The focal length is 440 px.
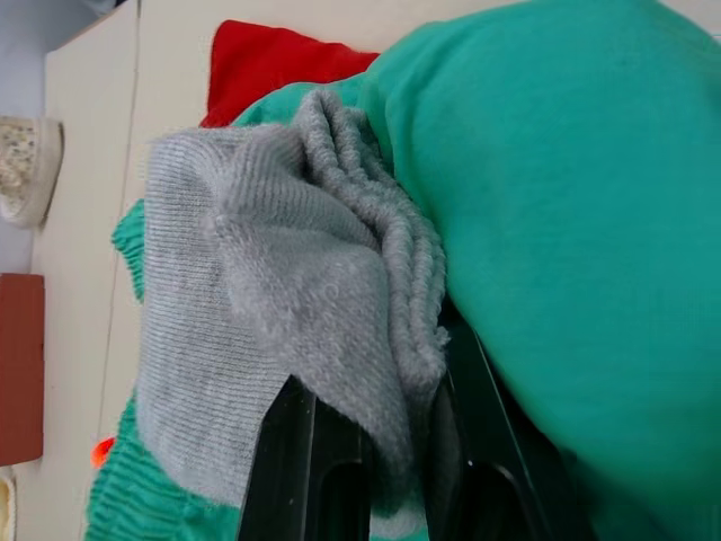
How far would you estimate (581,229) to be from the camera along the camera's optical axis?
0.199 ft

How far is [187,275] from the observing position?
0.095 meters

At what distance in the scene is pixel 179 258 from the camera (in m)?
0.096

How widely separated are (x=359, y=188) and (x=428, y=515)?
2.27 inches

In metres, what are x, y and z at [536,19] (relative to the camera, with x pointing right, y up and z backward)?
(0.028, 0.040, -0.070)

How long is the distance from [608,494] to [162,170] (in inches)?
3.86

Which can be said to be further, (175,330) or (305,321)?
(175,330)

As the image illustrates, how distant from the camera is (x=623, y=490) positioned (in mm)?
60

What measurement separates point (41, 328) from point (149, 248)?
637 mm

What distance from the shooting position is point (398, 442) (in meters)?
0.060

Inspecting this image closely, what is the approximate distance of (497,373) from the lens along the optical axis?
6.6 centimetres

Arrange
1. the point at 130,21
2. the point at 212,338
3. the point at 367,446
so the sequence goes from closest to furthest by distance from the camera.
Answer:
the point at 367,446 → the point at 212,338 → the point at 130,21

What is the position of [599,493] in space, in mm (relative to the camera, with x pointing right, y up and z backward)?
(34, -32, -61)

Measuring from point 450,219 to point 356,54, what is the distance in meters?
0.138

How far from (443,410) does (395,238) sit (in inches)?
1.19

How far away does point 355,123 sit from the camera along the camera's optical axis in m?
0.098

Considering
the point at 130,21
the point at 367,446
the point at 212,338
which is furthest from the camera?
the point at 130,21

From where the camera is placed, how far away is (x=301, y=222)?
0.073 m

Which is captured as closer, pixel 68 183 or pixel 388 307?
pixel 388 307

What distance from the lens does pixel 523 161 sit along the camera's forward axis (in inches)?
2.62

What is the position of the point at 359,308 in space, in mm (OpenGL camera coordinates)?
(0, -6, -63)

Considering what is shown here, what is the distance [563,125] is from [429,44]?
33 mm
